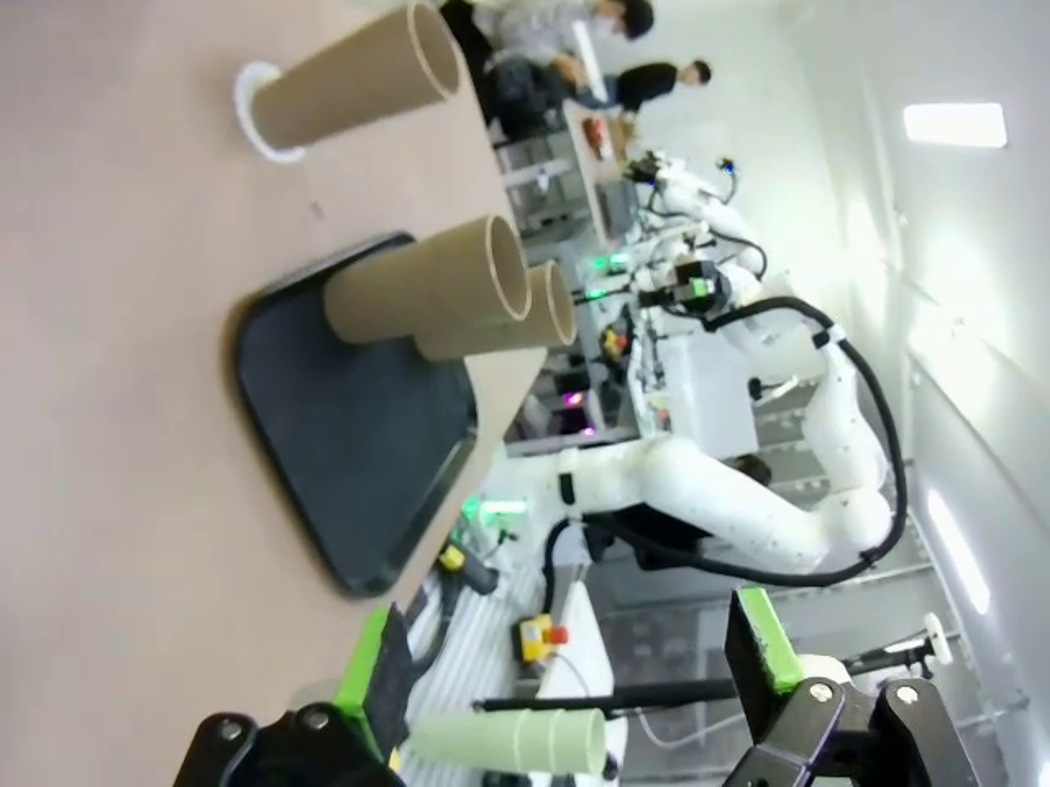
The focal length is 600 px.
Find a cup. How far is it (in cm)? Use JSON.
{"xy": [461, 279], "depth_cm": 42.9}
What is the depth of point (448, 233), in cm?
43.9
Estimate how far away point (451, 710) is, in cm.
83.1
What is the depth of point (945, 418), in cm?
298.9
